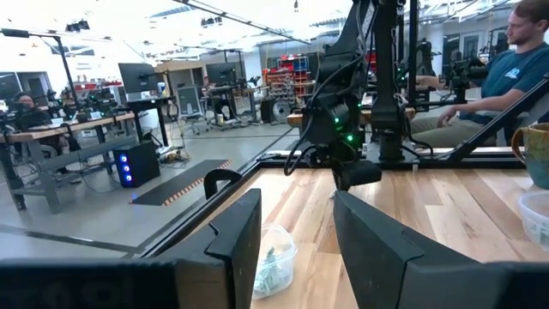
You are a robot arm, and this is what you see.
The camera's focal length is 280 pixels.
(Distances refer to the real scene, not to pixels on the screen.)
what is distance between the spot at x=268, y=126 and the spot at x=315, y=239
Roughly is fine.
4.9 meters
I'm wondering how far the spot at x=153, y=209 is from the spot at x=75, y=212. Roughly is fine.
0.9 meters
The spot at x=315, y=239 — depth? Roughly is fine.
0.5 meters
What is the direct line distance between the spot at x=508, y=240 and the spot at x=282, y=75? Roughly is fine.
5.0 meters
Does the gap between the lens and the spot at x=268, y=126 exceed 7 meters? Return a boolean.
False
